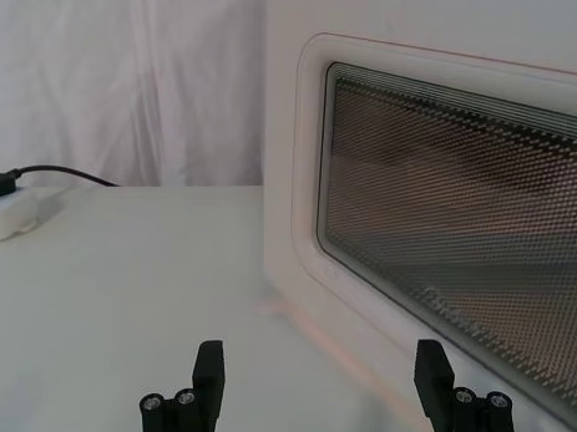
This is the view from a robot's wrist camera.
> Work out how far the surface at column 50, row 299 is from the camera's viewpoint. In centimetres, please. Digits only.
39.6
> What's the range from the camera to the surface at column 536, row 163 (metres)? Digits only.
0.184
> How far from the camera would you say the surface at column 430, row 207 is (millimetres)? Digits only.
239
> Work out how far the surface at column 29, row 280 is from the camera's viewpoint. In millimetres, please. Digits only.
420
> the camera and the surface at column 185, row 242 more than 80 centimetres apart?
Nope
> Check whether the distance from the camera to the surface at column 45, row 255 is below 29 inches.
Yep
